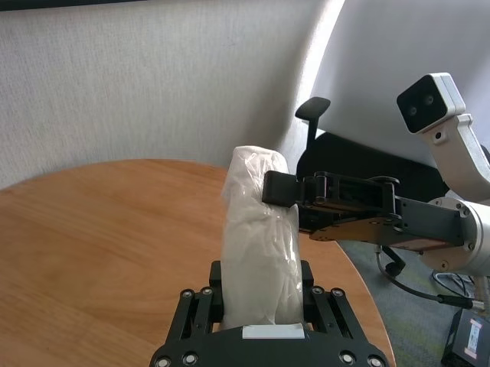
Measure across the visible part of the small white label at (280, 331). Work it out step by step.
True size: about 2.1 cm
Edge pixels: (243, 331), (303, 331)
Apparent size = 303 - 243 = 60 px
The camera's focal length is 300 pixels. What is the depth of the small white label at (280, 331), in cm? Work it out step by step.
Depth = focal length * true size / apparent size = 300 * 2.1 / 60 = 10.5 cm
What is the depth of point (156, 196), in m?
0.475
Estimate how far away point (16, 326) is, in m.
0.306
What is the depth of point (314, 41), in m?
1.184
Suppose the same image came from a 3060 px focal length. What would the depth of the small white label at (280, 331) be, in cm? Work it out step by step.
Depth = focal length * true size / apparent size = 3060 * 2.1 / 60 = 107.1 cm
